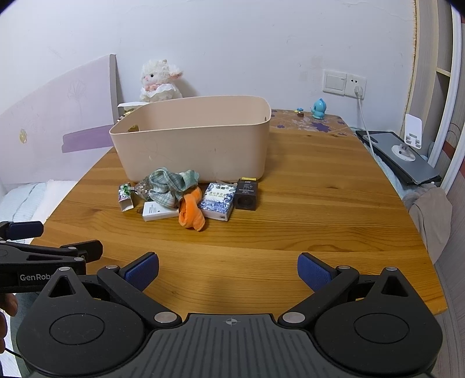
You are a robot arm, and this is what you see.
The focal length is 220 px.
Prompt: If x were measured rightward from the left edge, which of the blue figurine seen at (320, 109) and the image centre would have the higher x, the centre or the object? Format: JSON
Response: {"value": "the object"}

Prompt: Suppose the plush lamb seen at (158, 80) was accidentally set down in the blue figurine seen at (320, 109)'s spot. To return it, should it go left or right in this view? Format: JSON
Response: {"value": "left"}

